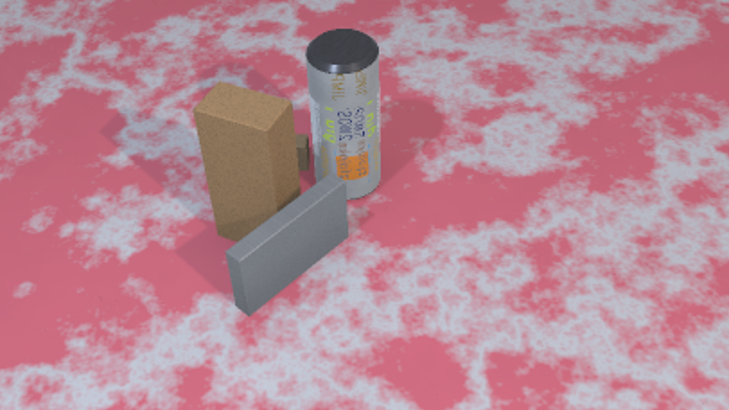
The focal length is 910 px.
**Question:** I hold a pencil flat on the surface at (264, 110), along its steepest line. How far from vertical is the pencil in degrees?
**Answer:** 90°

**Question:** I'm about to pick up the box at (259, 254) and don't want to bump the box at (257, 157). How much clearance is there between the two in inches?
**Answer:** 0.3 inches

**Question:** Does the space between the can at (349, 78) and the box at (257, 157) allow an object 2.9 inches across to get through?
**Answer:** nope

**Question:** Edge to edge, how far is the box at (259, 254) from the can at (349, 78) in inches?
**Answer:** 1.1 inches

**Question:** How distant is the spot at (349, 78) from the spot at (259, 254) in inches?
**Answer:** 5.5 inches

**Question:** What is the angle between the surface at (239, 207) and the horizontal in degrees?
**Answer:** 90°

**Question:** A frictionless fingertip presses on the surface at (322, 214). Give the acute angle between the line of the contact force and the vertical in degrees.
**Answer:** 90°

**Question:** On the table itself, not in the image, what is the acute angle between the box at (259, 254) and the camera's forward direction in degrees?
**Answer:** 44°

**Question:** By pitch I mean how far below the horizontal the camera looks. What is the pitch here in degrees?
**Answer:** 45°

